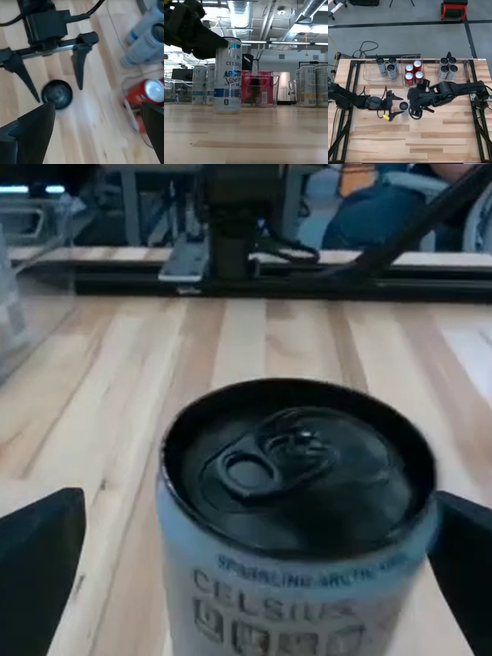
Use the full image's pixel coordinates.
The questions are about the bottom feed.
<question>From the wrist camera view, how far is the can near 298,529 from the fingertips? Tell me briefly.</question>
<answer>From the fingertips, the distance to the can near 298,529 comes to 1.0 inches.</answer>
